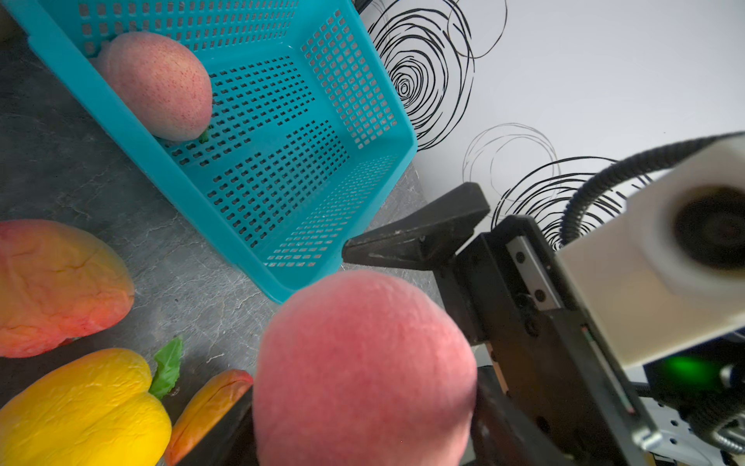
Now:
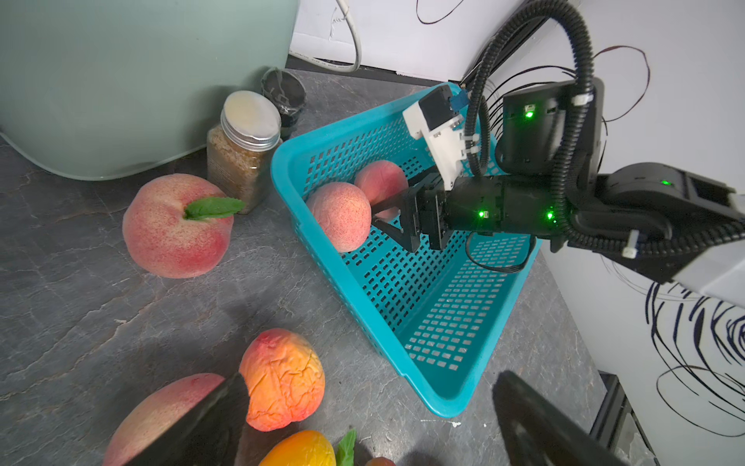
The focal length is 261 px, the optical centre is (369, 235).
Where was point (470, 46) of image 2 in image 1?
out of view
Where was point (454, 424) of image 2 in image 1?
hidden
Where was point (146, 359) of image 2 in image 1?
out of view
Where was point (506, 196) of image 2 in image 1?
moved
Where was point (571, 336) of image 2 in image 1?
hidden
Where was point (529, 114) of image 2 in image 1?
moved
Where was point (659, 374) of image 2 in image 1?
hidden
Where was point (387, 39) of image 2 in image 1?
out of view
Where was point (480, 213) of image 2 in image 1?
moved
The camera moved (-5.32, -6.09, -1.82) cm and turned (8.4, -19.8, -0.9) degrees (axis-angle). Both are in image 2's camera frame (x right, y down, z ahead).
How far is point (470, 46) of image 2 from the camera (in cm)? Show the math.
Same point in image 1: out of view, so can't triangulate
Estimated depth ≈ 61.2 cm
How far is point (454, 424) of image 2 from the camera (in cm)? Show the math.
Same point in image 1: hidden, so can't triangulate
Estimated depth ≈ 33.8 cm
